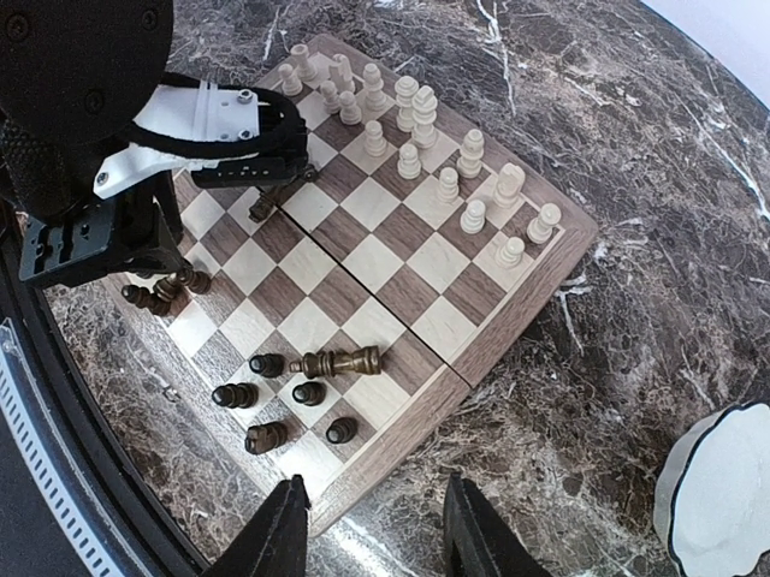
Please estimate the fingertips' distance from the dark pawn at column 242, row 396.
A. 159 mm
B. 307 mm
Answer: A
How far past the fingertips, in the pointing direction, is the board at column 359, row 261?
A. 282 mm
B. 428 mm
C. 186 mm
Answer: C
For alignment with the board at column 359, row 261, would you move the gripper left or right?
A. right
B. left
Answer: B
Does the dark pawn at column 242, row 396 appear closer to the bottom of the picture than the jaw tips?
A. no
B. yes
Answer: A
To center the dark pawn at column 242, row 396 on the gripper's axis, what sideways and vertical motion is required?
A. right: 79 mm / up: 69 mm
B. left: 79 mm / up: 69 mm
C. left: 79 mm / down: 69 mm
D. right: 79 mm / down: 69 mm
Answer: C
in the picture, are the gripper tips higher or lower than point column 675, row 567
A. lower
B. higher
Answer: B
